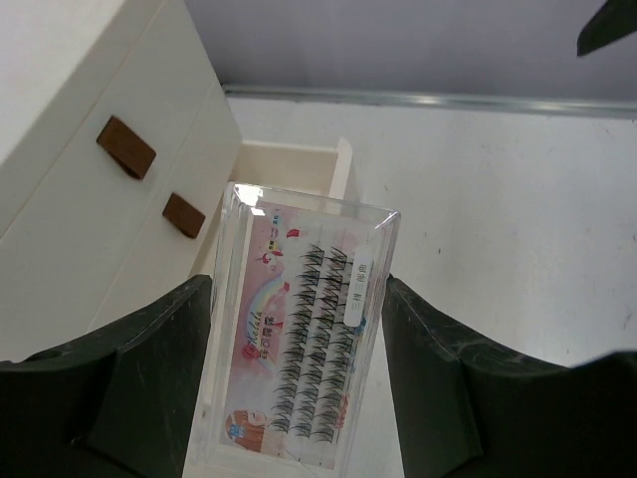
**After a quarter turn clockwise, is the brown handle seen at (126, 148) above or below the lash packet seen at (304, 259)?**
above

**If you cropped rows off the bottom of the photo one at a time, which of the lash packet seen at (304, 259) or the brown handle would disappear first?**
the lash packet

**If the gripper traveled in a straight line from the camera to each object, which trip would be longer, the brown handle or the lash packet seen at (304, 259)?**
the brown handle

**Suppose I rotate this shot 90° counterclockwise to make it portrait. Will the lash packet seen at (304, 259) sit higher or lower in the frame than the brown handle?**
higher

**Which side edge of the image is the drawer seen at (65, 248) not close to, left or right?**
right

